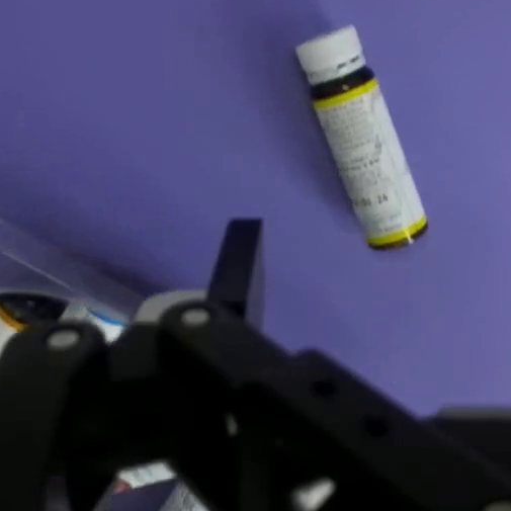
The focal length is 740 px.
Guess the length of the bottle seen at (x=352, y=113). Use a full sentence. The physical length of the bottle seen at (x=352, y=113) comes to roughly 78 mm.
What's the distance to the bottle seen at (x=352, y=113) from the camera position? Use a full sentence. The z-distance from the camera to the bottle seen at (x=352, y=113) is 250 mm.
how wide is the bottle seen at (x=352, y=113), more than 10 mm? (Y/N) Y
